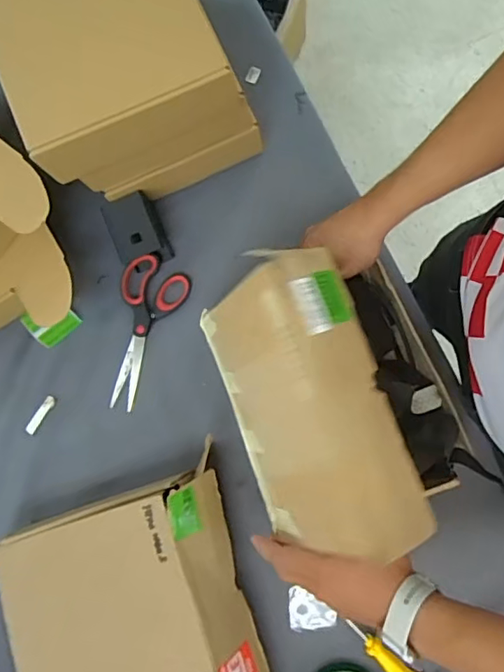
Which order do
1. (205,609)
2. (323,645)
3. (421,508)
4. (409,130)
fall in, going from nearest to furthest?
1. (421,508)
2. (205,609)
3. (323,645)
4. (409,130)

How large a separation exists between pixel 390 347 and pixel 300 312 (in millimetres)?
219

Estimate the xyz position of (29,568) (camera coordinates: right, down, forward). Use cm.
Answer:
(-22.6, 23.6, 60.8)

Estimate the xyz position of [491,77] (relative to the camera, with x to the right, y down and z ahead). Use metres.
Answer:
(0.202, -0.218, 0.412)

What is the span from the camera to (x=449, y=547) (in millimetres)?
628

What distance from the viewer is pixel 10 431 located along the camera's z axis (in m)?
0.699

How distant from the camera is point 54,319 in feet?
2.141

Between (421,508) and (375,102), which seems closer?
(421,508)

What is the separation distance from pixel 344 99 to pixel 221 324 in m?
1.076

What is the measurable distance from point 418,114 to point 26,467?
4.111 feet

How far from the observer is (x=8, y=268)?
0.622 m

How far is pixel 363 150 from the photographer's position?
1.389m

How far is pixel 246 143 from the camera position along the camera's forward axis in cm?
64.3

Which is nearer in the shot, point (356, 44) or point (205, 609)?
point (205, 609)

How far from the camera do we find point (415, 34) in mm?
1377

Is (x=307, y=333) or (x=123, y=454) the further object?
(x=123, y=454)

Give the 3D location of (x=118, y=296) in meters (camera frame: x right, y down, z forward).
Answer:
(-0.166, -0.055, 0.696)

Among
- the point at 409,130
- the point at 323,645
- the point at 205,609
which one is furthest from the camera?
the point at 409,130

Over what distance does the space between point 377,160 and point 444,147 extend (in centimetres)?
100.2

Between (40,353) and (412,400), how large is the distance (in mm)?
458

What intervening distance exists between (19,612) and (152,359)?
290 millimetres

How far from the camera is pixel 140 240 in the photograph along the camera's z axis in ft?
2.132

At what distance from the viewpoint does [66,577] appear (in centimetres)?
60.7
